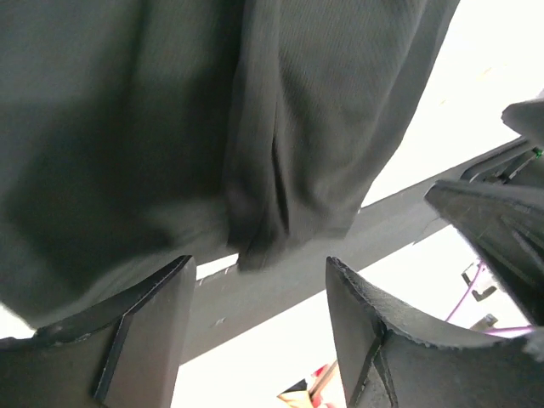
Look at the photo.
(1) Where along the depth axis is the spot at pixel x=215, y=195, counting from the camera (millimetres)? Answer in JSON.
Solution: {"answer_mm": 149}
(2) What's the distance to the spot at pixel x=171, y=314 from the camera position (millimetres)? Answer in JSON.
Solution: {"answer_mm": 113}
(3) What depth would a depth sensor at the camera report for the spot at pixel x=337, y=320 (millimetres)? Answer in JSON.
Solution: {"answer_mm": 124}
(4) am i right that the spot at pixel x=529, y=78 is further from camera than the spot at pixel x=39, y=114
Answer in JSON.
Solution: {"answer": true}
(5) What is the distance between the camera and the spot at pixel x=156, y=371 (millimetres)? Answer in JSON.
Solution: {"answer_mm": 99}
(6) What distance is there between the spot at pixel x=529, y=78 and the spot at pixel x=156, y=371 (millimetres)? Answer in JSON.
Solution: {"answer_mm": 307}
